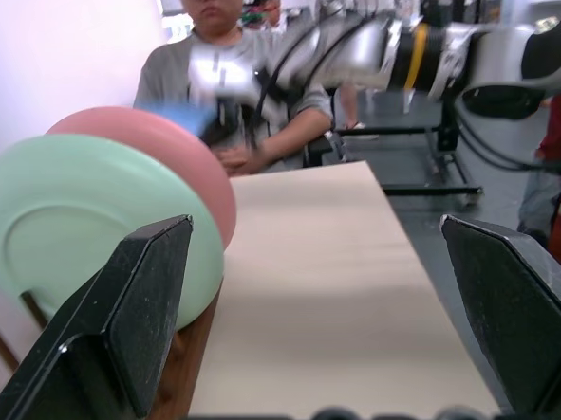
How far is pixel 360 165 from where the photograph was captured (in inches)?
25.36

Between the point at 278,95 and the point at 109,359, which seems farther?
the point at 278,95

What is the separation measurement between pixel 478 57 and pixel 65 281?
386 mm

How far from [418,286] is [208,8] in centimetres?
83.0

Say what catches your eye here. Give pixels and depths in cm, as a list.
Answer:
- seated person [174, 75]: 92.9 cm

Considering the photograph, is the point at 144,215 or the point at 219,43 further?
the point at 219,43

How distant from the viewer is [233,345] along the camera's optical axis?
0.329 m

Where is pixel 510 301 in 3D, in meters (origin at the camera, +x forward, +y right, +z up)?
(0.072, 0.046, -0.018)

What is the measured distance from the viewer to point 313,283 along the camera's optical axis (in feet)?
1.272

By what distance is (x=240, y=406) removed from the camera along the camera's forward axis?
0.277 meters

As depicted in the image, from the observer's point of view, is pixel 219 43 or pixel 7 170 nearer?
pixel 7 170

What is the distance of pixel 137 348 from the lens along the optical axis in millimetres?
68

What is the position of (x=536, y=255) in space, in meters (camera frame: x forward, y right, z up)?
(0.072, 0.051, -0.009)

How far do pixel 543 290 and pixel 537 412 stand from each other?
0.073 ft

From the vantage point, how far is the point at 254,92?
0.395m

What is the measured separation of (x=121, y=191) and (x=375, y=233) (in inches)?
12.02

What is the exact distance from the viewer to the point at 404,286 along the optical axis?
1.204 ft

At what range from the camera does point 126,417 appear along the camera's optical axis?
0.069 meters
